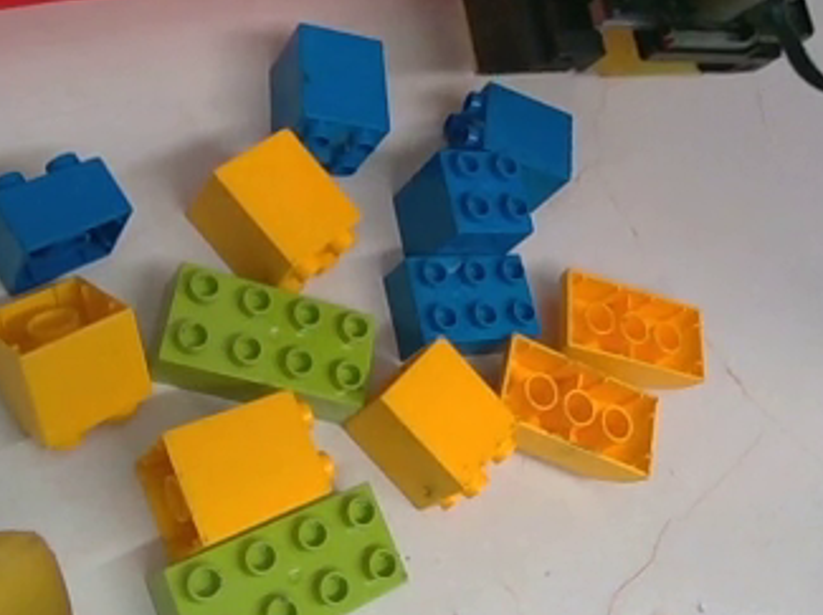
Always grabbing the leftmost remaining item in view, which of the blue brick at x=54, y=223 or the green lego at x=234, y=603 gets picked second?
the green lego
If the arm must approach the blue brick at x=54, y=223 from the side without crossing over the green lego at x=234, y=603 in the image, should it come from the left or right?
left
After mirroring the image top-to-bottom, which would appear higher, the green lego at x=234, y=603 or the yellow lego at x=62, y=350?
the green lego
